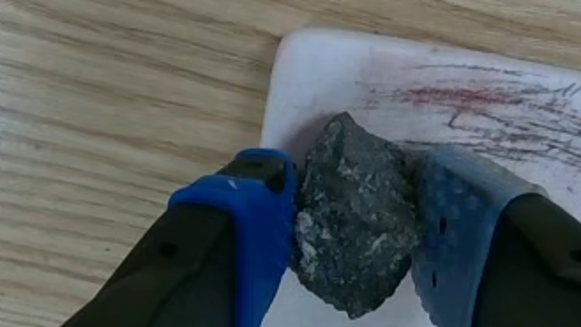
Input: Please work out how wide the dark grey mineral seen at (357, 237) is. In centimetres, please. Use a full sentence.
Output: The dark grey mineral seen at (357, 237) measures 2.4 centimetres across.
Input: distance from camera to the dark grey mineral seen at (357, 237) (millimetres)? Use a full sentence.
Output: The depth of the dark grey mineral seen at (357, 237) is 127 millimetres.
